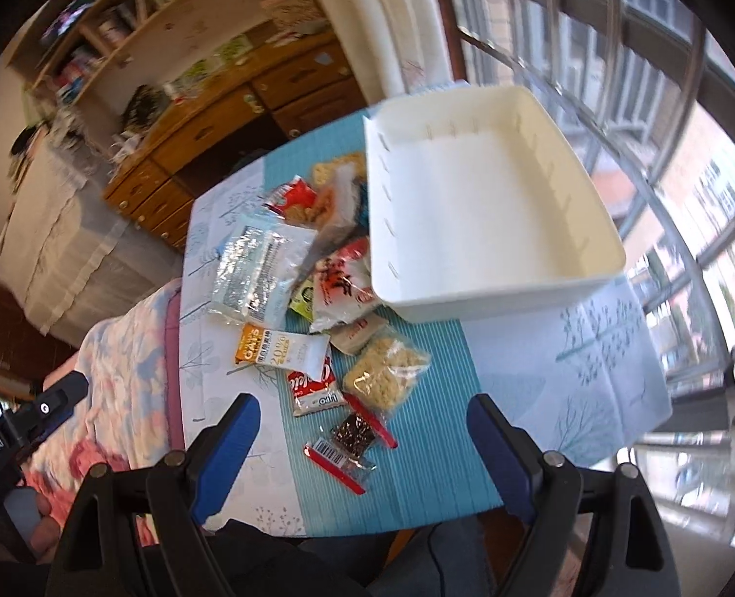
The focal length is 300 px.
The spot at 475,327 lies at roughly 308 mm from the camera.
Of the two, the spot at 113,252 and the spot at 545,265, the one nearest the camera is the spot at 545,265.
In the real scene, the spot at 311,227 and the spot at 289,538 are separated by 410 mm, point to point.
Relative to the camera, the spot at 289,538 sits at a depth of 279 mm.
